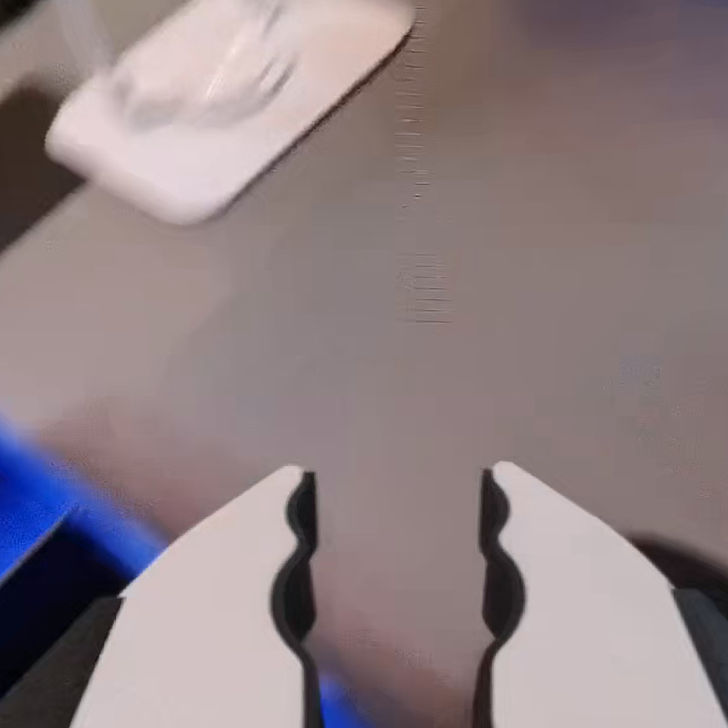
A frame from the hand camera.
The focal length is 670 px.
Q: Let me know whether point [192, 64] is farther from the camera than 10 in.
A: yes
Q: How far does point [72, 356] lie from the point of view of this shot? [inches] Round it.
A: I'd estimate 16 in.
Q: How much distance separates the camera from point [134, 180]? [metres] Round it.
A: Estimated at 0.48 m.
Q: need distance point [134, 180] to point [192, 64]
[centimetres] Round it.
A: 11 cm or so.
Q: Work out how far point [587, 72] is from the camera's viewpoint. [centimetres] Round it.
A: Somewhere near 48 cm.
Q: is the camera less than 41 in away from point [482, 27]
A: yes
